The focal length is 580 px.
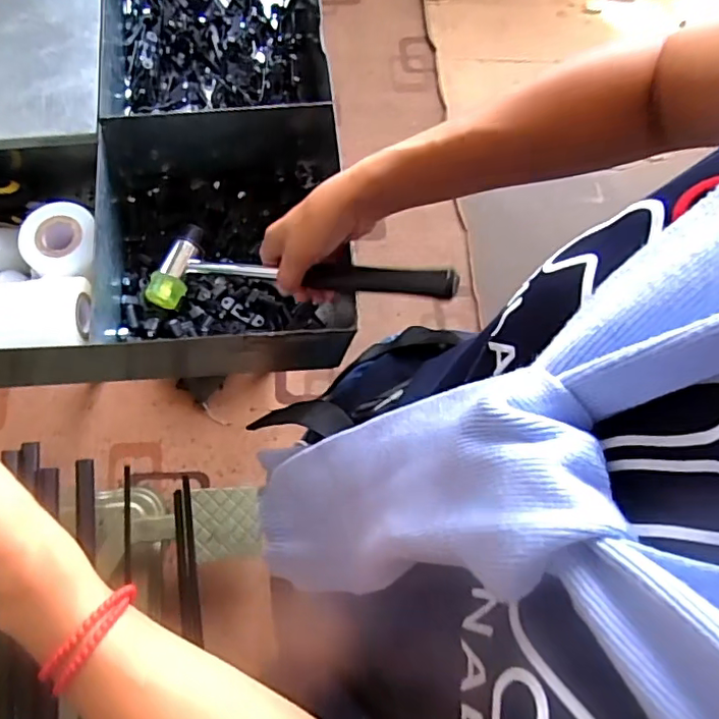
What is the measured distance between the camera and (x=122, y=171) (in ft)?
1.720

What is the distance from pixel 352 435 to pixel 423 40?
1749 millimetres

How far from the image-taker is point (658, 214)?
206mm

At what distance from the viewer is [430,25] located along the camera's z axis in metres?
1.762

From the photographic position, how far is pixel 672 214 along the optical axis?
20.2 cm

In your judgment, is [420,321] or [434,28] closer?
[420,321]

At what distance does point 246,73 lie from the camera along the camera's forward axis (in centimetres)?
59.0

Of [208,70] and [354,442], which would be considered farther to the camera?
[208,70]

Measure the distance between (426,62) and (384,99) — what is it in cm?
17.1

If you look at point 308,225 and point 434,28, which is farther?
point 434,28

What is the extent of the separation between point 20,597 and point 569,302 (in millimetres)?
262

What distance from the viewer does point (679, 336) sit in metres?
0.175

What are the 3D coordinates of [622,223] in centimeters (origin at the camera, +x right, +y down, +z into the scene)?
(8.9, -4.9, 21.8)

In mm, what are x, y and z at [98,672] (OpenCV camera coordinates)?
(-114, 134, 246)

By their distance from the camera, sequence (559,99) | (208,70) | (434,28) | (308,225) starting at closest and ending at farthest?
(559,99) → (308,225) → (208,70) → (434,28)

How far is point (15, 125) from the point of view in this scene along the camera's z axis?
0.426 metres

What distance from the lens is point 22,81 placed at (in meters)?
0.441

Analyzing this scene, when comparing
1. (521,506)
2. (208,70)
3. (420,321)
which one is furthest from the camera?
(420,321)

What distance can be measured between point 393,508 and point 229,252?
36.5cm

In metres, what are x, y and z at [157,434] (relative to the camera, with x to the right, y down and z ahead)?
(-0.464, 0.166, 1.269)

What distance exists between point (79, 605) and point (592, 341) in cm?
23.4

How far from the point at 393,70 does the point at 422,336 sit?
149.6 cm

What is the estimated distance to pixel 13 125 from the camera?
0.426m
